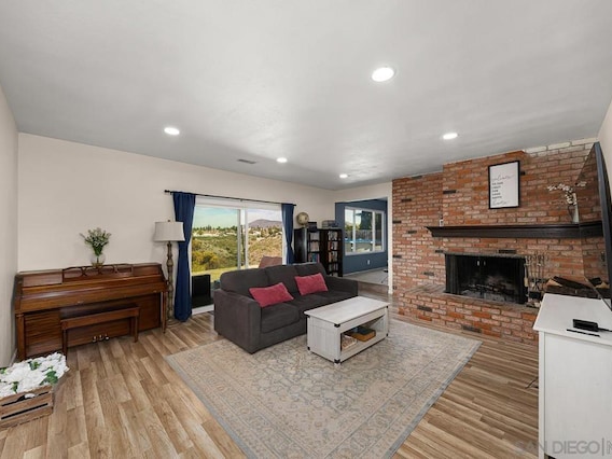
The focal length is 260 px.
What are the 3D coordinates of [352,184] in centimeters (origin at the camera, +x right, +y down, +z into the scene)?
(112, -108, 636)

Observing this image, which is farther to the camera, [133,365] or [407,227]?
[407,227]

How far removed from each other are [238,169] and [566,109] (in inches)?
169

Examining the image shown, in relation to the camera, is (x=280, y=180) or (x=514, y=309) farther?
(x=280, y=180)

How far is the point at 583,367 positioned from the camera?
1.44m

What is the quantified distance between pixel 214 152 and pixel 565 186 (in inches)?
183

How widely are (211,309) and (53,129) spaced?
3319 millimetres

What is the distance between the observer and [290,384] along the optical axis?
239cm

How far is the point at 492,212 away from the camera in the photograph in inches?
155

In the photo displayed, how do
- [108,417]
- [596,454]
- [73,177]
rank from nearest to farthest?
[596,454] → [108,417] → [73,177]

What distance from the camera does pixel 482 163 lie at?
159 inches

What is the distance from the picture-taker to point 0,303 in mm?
2178

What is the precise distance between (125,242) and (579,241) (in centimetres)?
600

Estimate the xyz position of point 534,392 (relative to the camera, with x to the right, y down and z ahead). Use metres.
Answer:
(1.94, 1.38, 2.27)

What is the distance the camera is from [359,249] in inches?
337

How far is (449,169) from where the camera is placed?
14.3 ft

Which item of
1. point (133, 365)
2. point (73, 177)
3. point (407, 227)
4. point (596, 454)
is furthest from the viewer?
point (407, 227)

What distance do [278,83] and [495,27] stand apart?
4.52 feet

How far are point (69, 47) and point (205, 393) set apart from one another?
106 inches

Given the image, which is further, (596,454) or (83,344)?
(83,344)

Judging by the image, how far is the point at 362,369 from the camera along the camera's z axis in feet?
8.66

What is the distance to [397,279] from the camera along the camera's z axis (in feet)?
18.3

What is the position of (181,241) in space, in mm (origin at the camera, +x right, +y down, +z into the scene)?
(-1989, 198, 4125)
